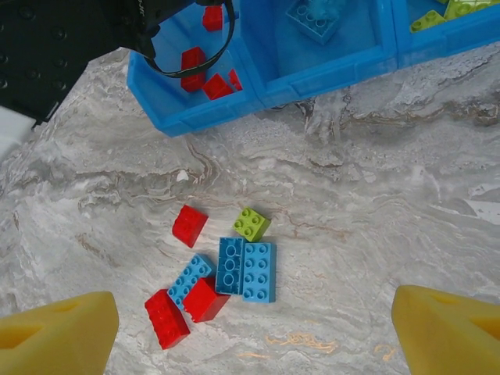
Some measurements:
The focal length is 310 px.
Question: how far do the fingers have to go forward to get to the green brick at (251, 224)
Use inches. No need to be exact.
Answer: 9

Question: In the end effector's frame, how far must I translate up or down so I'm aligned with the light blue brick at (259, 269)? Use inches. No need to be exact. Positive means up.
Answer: -6

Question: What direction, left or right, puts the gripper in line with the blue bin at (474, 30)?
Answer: right

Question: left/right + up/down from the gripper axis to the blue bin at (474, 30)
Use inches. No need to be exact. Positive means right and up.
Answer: (8, 3)

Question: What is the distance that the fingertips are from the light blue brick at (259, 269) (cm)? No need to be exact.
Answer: 25

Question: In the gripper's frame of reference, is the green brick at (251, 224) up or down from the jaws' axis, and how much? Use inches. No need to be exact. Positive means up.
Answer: -5

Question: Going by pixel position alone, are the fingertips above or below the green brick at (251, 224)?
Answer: below

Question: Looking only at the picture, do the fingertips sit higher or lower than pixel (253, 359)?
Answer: higher

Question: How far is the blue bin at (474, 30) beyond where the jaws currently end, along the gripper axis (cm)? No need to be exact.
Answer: 25

